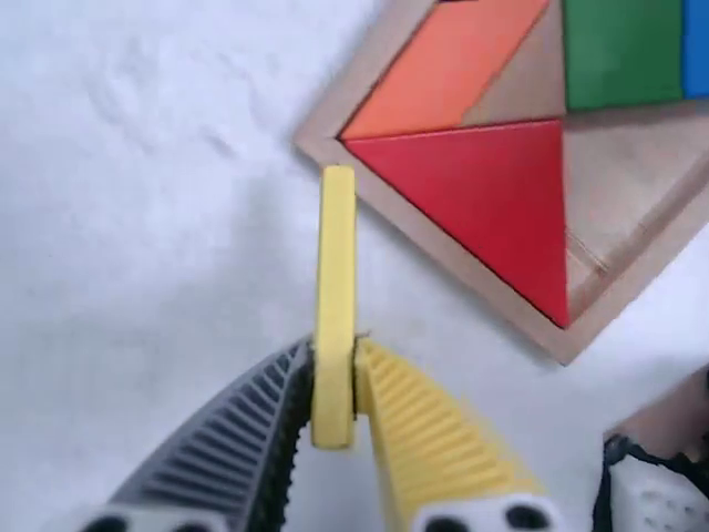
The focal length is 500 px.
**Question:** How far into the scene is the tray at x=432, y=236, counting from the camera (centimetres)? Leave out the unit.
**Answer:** 16.9

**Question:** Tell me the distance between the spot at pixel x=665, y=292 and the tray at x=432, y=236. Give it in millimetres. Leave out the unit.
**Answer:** 84

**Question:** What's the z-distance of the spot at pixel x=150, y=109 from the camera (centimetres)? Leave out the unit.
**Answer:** 15.7

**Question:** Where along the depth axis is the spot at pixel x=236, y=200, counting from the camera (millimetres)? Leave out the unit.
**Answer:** 164

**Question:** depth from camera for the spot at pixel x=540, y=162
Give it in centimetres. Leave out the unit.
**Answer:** 16.4

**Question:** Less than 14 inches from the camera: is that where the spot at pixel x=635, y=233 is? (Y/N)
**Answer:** Y.

